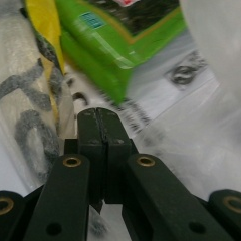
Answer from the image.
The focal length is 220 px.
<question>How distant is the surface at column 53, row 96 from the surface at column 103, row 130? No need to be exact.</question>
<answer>3cm</answer>
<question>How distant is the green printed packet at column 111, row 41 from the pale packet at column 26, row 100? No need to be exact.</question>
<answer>5cm</answer>
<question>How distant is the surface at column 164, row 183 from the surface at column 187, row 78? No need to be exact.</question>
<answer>8cm</answer>
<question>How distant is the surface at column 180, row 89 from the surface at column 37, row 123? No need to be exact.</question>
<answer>8cm</answer>
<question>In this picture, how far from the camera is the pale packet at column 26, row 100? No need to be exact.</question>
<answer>9cm</answer>
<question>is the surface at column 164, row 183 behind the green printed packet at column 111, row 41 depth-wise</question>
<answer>no</answer>
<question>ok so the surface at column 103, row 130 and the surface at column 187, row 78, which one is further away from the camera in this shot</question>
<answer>the surface at column 187, row 78</answer>
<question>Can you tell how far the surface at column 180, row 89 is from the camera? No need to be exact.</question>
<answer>12cm</answer>
